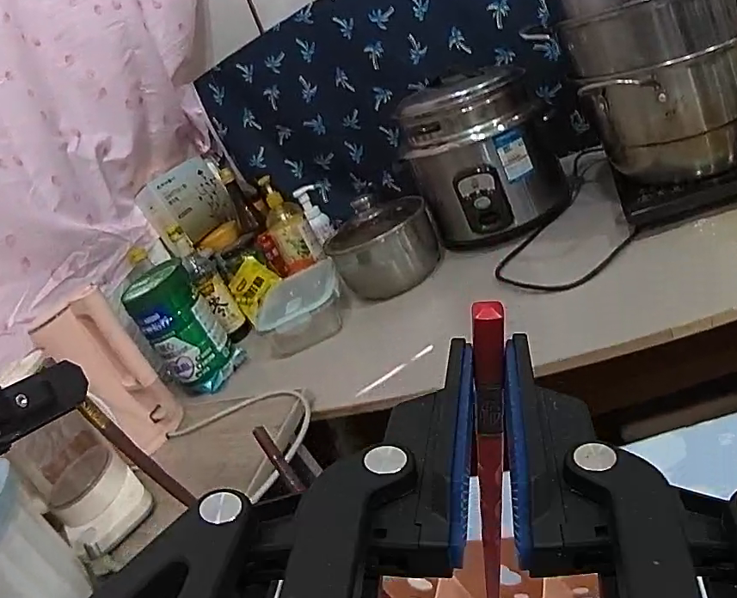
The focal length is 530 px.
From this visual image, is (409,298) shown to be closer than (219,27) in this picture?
Yes

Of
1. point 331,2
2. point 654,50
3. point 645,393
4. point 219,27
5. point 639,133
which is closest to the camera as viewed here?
point 654,50

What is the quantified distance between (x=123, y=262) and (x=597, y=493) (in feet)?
3.401

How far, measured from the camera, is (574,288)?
0.632 m

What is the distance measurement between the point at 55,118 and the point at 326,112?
1.938ft

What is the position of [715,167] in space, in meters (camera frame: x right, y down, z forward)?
(0.453, -0.167, 0.580)

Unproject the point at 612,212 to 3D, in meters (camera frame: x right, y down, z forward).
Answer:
(0.374, -0.129, 0.752)

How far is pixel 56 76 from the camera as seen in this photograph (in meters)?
0.854

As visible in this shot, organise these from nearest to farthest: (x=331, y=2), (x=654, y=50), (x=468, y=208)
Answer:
(x=654, y=50) < (x=468, y=208) < (x=331, y=2)

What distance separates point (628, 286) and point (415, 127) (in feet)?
1.363

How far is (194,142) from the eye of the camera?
3.987 ft

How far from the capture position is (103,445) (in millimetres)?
662

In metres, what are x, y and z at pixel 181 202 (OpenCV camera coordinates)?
(-0.417, -0.196, 1.111)

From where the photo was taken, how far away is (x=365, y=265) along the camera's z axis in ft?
2.800

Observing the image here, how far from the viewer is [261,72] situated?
1103 mm

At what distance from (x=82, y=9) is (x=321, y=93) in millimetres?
567

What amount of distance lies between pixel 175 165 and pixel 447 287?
0.731 meters

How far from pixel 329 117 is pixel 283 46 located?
190 millimetres

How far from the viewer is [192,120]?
1.175 metres

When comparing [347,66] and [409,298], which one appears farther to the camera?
[347,66]

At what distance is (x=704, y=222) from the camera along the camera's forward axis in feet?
1.944

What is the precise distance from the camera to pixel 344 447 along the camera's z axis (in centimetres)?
83.4

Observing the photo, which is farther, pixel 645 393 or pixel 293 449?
pixel 645 393
